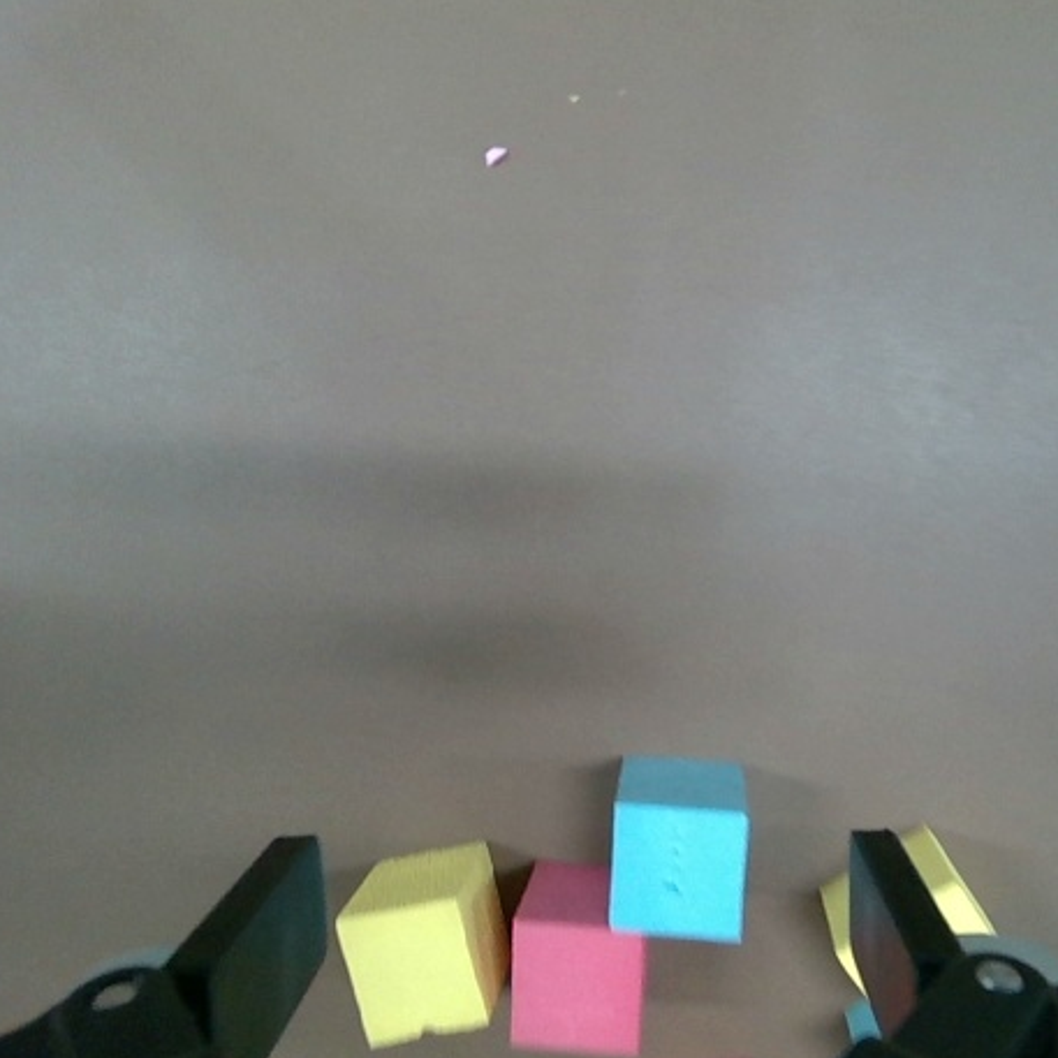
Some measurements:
To reach the yellow block at [422, 936], the blue block at [679, 860] would have to move horizontally in the image, toward the left.
In the camera's frame, moving the blue block at [679, 860] to where the red block at [577, 966] is takes 4.5 cm to the left, 5.0 cm down and 0.5 cm forward.
